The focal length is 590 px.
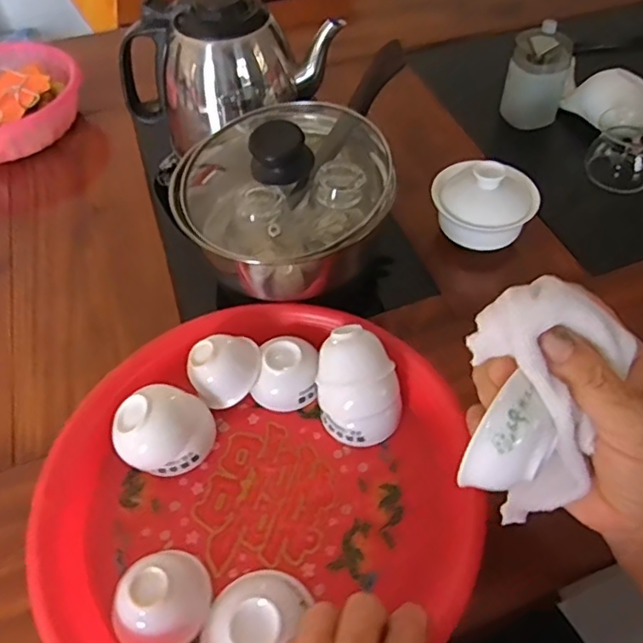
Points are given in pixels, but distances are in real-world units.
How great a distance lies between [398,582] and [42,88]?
580 millimetres

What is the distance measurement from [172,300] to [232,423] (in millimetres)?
126

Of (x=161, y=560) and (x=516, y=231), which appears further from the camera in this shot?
(x=516, y=231)

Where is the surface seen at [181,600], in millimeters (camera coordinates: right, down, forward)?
(-73, 146, 327)

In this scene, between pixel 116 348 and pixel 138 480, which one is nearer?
pixel 138 480

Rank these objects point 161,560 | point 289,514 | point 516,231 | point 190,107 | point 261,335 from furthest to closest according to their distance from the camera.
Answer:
point 190,107 > point 516,231 > point 261,335 > point 289,514 > point 161,560

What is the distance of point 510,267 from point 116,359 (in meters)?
0.324

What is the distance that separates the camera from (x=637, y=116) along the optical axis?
21.10 inches

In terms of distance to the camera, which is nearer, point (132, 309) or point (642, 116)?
point (132, 309)

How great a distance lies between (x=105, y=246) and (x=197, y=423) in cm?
21.0

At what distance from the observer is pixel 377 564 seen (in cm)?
35.0

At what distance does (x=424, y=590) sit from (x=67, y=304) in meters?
0.340

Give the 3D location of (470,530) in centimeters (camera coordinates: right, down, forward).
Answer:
(8.3, 11.5, 33.2)

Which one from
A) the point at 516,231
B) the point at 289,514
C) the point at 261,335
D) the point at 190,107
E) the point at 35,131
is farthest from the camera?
the point at 35,131

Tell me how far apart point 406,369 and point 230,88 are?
11.52 inches

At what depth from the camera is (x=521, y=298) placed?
24.4 centimetres

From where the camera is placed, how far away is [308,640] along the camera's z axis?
287mm

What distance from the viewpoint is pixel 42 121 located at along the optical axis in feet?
1.974

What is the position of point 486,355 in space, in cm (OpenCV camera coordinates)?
(7.5, 1.5, 26.5)

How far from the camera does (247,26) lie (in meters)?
0.488

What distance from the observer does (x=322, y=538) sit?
359 mm

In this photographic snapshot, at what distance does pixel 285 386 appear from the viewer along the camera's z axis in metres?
0.407

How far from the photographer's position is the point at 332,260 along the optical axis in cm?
43.8
